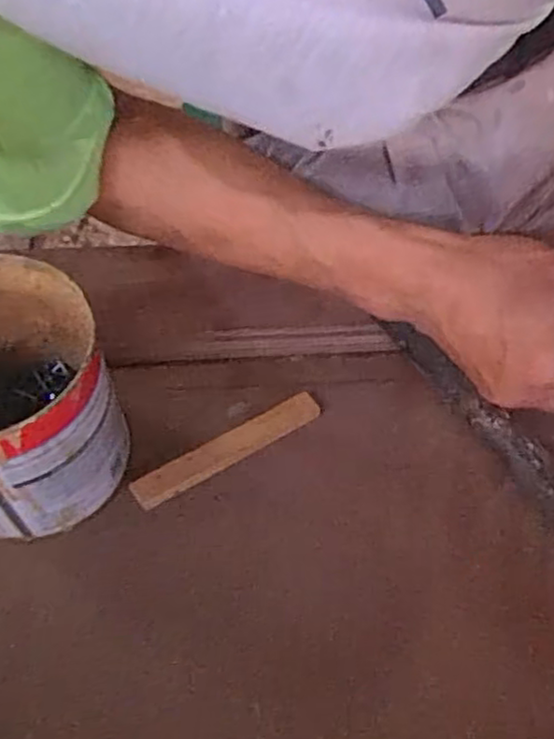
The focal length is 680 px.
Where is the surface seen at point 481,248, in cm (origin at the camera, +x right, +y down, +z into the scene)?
(10.1, -5.8, 33.7)

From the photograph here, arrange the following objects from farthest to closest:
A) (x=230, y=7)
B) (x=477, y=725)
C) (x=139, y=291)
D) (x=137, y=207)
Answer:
(x=139, y=291), (x=137, y=207), (x=477, y=725), (x=230, y=7)

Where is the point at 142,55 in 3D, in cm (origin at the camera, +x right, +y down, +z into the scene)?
(-5.0, -11.5, 26.8)

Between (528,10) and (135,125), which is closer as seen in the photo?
(528,10)

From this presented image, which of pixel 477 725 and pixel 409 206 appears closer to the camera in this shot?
pixel 477 725

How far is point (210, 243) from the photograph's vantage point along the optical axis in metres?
0.386

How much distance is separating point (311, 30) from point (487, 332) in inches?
6.10

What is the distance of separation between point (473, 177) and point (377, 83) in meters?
0.120

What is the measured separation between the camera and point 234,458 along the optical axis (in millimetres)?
389

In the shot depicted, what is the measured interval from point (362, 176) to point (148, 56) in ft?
0.572

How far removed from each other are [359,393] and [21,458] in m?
0.198

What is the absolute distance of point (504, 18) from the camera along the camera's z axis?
341 millimetres

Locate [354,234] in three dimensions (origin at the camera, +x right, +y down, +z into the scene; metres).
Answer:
(0.040, -0.066, 0.349)

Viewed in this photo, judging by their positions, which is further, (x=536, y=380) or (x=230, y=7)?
(x=536, y=380)

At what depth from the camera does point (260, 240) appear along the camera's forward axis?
0.374 metres

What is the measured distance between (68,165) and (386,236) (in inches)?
6.32

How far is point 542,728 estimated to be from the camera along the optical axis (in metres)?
0.315

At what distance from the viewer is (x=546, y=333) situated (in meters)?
0.327

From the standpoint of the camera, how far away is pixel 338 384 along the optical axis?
0.416 meters

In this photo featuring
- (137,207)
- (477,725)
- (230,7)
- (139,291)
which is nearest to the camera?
(230,7)

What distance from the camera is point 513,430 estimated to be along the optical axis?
37.1 cm

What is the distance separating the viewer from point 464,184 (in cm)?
41.8

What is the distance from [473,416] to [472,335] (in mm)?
62
